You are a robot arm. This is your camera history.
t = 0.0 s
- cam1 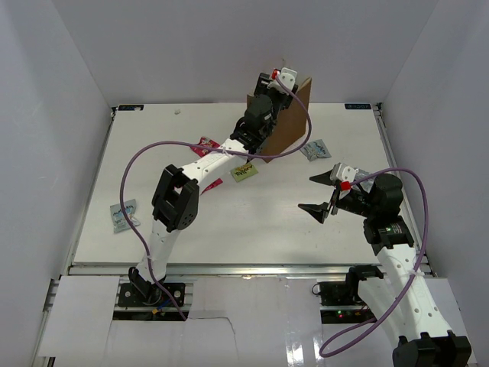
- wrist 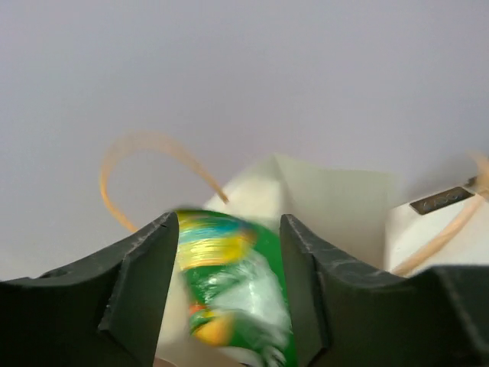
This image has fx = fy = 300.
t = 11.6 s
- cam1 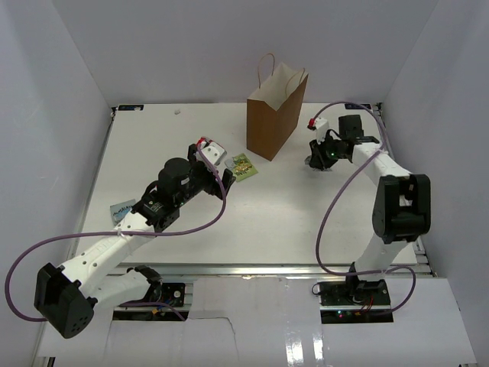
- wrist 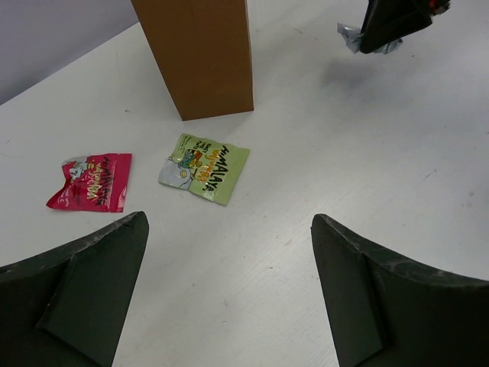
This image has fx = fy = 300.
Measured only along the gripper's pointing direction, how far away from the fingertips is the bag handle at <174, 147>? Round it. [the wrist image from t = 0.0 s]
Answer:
21 centimeters
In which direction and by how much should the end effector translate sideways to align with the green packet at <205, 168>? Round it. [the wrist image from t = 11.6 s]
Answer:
4 centimeters to the left
